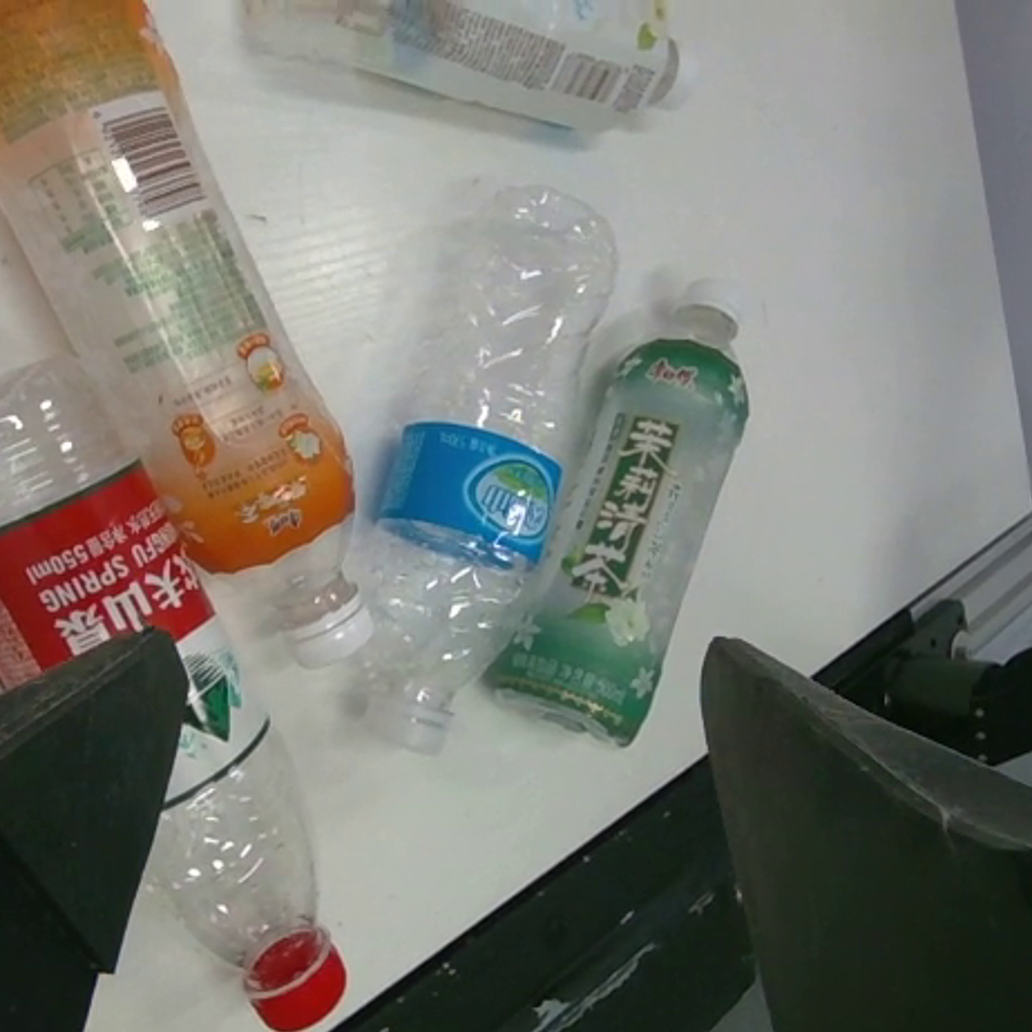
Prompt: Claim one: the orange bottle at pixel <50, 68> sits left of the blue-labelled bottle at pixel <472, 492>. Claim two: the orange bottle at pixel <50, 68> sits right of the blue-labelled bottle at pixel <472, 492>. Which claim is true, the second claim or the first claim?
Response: the first claim

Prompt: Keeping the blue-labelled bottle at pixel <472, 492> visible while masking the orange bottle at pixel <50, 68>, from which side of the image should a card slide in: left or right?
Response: left

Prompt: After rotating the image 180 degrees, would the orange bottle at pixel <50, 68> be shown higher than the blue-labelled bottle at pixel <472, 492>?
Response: no

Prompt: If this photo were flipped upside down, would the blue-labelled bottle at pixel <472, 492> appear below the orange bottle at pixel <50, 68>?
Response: no

